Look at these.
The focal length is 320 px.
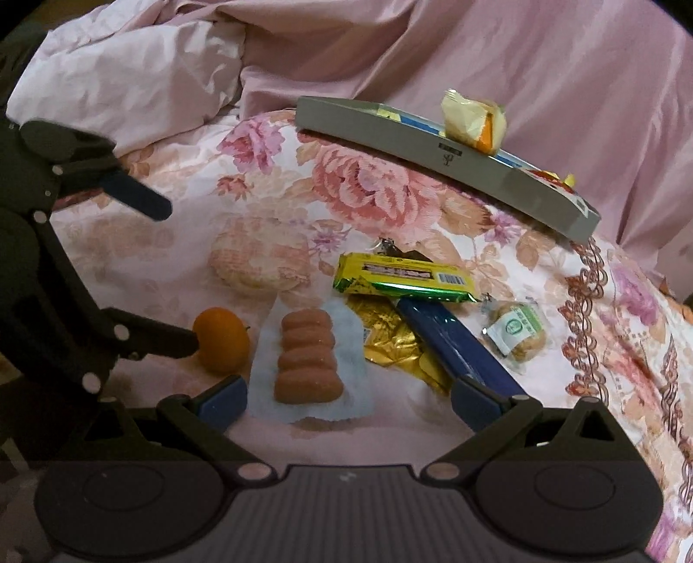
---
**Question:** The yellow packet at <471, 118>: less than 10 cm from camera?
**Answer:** no

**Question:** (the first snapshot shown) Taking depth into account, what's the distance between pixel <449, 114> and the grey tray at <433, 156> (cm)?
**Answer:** 4.8

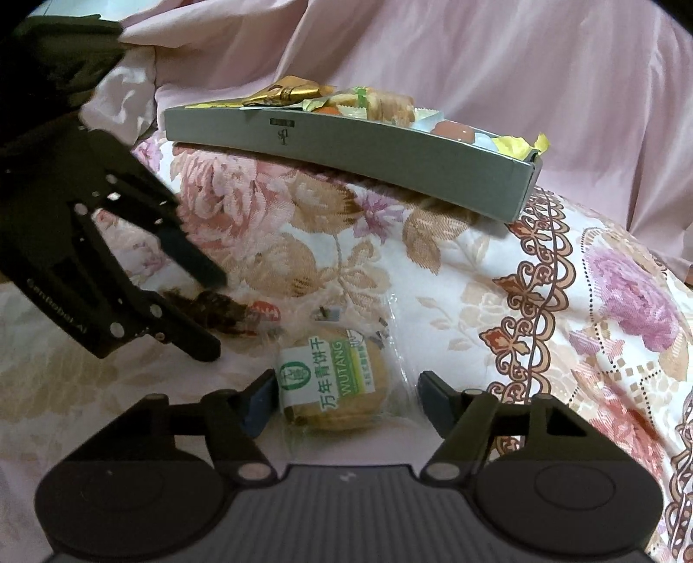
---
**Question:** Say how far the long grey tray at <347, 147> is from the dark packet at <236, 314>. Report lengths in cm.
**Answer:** 12.2

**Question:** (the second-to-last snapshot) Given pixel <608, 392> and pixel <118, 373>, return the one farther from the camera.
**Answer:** pixel <608, 392>

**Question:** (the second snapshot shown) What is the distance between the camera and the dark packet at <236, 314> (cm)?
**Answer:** 18.1

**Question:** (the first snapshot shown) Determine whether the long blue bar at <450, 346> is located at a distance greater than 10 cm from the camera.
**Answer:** yes

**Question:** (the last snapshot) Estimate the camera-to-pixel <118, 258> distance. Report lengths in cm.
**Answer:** 21.8

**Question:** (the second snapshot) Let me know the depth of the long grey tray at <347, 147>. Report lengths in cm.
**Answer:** 18.3

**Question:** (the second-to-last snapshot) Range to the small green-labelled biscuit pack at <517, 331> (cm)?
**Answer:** 21.7

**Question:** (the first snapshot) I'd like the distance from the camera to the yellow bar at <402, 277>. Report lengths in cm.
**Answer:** 22.5

